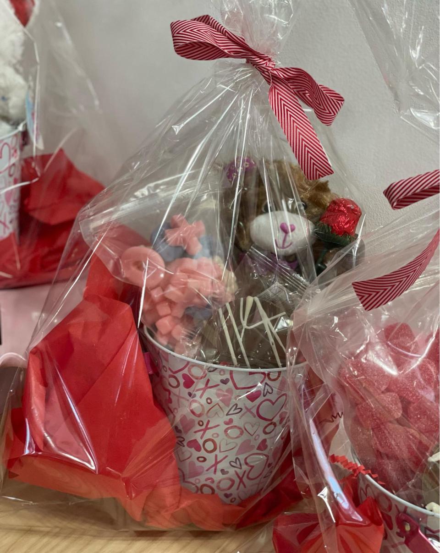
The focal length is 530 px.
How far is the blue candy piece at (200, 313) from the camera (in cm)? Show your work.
Edges: (185, 314), (212, 311)
Actual size ≈ 2.8 cm
Size in pixels = √((212 − 185)² + (314 − 311)²) = 27 px
Distance from the camera = focal length × actual size / size in pixels = 530 × 2.8 / 27 = 55.0 cm
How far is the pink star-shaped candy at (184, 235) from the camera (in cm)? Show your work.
Edges: (165, 229), (201, 247)
Actual size ≈ 4.4 cm
Size in pixels = √((201 − 165)² + (247 − 229)²) = 40 px
Distance from the camera = focal length × actual size / size in pixels = 530 × 4.4 / 40 = 58.3 cm
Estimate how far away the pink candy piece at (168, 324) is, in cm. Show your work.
Edges: (159, 331), (174, 316)
Actual size ≈ 2.2 cm
Size in pixels = √((174 − 159)² + (331 − 316)²) = 21 px
Distance from the camera = focal length × actual size / size in pixels = 530 × 2.2 / 21 = 55.5 cm
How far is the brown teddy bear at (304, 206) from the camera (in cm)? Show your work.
Edges: (240, 200), (357, 235)
Actual size ≈ 13.4 cm
Size in pixels = √((357 − 240)² + (235 − 200)²) = 122 px
Distance from the camera = focal length × actual size / size in pixels = 530 × 13.4 / 122 = 58.2 cm
